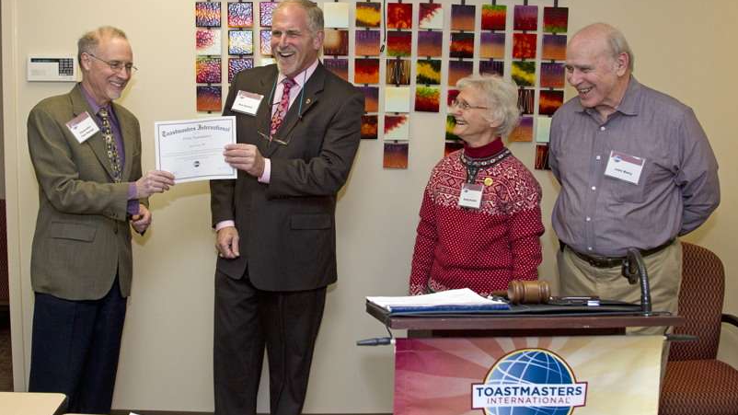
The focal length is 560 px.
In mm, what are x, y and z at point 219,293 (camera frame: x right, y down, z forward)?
(-710, 410, 2644)

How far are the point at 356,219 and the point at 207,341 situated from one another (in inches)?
44.0

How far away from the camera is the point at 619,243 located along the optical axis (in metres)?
2.29

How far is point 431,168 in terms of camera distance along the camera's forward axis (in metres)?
3.14

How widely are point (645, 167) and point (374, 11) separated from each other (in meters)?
1.60

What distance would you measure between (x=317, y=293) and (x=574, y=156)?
1.31m

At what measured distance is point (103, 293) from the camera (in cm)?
245

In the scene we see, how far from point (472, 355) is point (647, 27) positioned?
2.52 meters

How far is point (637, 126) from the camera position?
233cm

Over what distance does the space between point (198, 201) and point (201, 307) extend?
0.61m

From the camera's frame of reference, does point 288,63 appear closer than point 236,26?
Yes

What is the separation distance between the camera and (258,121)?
2530mm

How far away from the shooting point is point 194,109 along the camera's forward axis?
10.2 feet

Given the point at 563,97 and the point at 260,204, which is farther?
the point at 563,97

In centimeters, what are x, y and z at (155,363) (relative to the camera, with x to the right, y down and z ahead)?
(-124, 90, 322)

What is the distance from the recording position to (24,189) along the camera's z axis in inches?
122

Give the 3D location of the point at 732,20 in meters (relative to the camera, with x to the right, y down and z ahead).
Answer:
(2.05, -1.05, 3.13)

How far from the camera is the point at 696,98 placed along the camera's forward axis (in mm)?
3174

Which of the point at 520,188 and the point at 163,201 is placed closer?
the point at 520,188

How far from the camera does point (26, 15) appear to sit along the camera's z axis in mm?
3019

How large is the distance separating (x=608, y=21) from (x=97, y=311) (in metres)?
3.05
